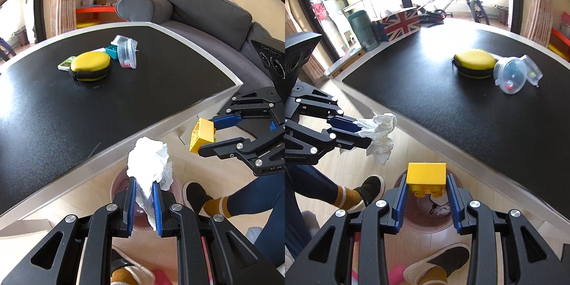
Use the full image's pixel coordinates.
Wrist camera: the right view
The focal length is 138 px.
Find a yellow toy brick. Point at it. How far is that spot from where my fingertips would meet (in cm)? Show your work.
Where the fingertips would meet: pixel (427, 182), depth ≈ 12.9 cm
Yellow toy brick: pixel (426, 177), depth ≈ 10.7 cm
Forward = object depth - fingertip depth = 10.7 - 12.9 = -2.2 cm
Right of the fingertips ≈ -0.2 cm
Down from the fingertips ≈ -1.0 cm
Straight-line distance = √(forward² + right² + down²) = √((-2.2)² + (-0.2)² + (-1.0)²) = 2.4 cm
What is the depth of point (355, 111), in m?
0.881
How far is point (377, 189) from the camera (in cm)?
56.5
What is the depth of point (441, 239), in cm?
46.7
